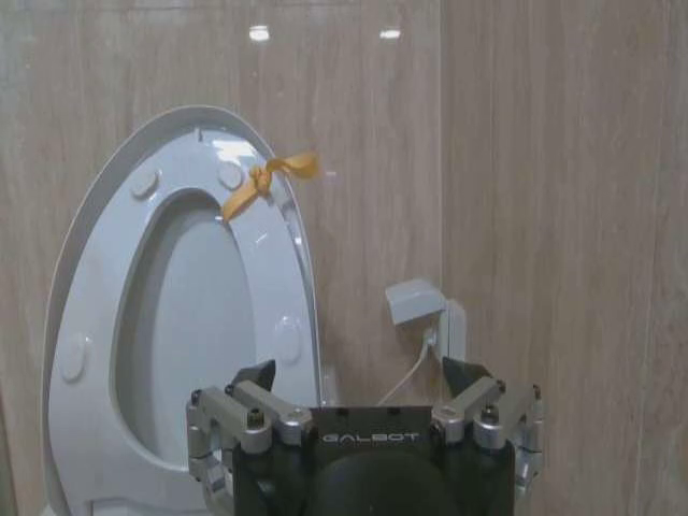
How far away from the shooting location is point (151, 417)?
50.5cm

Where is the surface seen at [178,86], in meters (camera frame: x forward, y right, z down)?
(0.717, -0.350, -0.279)

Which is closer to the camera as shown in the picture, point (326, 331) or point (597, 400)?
point (597, 400)

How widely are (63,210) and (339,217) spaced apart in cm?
56.3

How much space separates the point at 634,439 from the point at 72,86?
0.977 metres

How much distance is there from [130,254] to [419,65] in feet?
1.994

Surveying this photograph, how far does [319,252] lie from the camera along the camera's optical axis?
29.48 inches

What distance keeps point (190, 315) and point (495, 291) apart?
456 millimetres

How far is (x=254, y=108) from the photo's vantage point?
73.3 centimetres

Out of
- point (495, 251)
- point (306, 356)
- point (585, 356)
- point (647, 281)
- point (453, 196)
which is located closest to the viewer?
point (647, 281)

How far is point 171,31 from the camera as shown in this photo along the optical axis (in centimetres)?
71.1

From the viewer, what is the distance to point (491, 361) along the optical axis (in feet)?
1.738

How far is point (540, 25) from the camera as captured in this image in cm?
40.5

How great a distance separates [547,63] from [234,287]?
0.456 meters

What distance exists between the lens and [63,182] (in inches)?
27.62

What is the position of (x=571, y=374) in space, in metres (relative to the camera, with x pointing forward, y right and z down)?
(0.356, 0.232, 0.085)

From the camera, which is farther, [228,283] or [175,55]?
[175,55]

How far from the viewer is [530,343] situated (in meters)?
0.427

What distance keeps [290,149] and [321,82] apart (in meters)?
0.126

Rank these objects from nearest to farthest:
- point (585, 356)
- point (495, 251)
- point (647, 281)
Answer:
1. point (647, 281)
2. point (585, 356)
3. point (495, 251)

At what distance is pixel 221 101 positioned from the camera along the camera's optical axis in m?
0.728

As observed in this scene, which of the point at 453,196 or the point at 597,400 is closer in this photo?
the point at 597,400

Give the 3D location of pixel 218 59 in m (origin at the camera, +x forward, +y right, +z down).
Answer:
(0.721, -0.268, -0.323)
